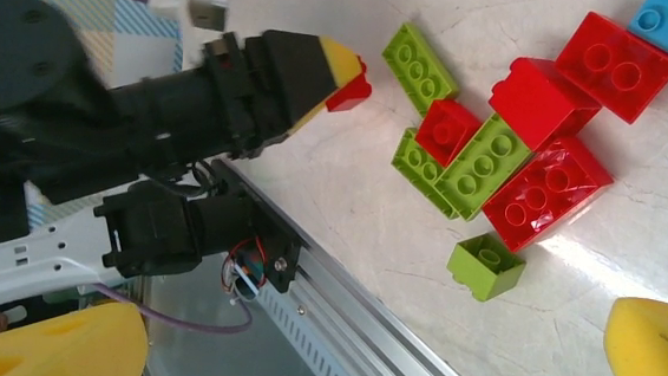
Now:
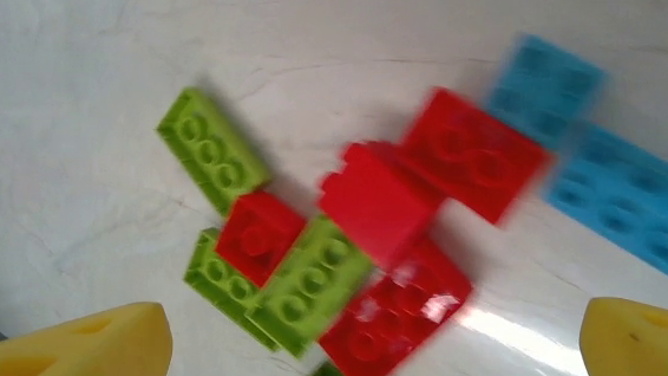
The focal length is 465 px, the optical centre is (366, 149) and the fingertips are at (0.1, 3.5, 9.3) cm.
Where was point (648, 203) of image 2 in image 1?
out of view
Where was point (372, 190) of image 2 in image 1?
[530, 93]
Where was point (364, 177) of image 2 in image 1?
[525, 83]
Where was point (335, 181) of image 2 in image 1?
[502, 86]
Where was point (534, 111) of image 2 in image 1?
out of view
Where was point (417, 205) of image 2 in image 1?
[566, 105]
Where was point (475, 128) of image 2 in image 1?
[619, 44]
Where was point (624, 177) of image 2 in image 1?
out of view
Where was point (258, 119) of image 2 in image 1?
[454, 46]
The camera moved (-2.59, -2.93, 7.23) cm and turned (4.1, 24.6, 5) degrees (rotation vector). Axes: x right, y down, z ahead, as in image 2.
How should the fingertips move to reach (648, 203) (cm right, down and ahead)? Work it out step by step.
In image 1: out of view, so can't triangulate
Estimated depth ≈ 15.0 cm
Right of the camera = (x - centre x) · depth / focal length = (648 - 366) · 15.0 / 465 = 9.1 cm
Down from the camera = (y - centre y) · depth / focal length = (203 - 149) · 15.0 / 465 = 1.7 cm
Offset = (right, down, depth) - fingertips = (9.1, 1.7, 15.0) - (0.1, 3.5, 9.3) = (9.0, -1.8, 5.7) cm
Between the fingers? no
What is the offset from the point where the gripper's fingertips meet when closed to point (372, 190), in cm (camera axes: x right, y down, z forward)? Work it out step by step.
In image 1: (530, 93)
Lens distortion: small
Without the rotation = (530, 93) rotated by (-4.1, -24.6, -5) degrees = (320, 124)
Disparity in y = 124 - 190 = -66 px
Pixels from centre = 124 - 149 = -25 px
Depth = (focal length · move down - pixels from centre · move ahead) / disparity = (465 · (-2.93) - (-25) · 7.23) / (-66) = (-1362.45 - (-180.75)) / (-66) = -1181.7 / (-66) = 17.9 cm
Right of the camera = (x - centre x) · depth / focal length = (372 - 366) · 17.9 / 465 = 0.2 cm
Down from the camera = (y - centre y) · depth / focal length = (190 - 149) · 17.9 / 465 = 1.6 cm
Offset = (right, down, depth) - fingertips = (0.2, 1.6, 17.9) - (0.1, 3.5, 9.3) = (0.1, -1.9, 8.6) cm
Between the fingers? no
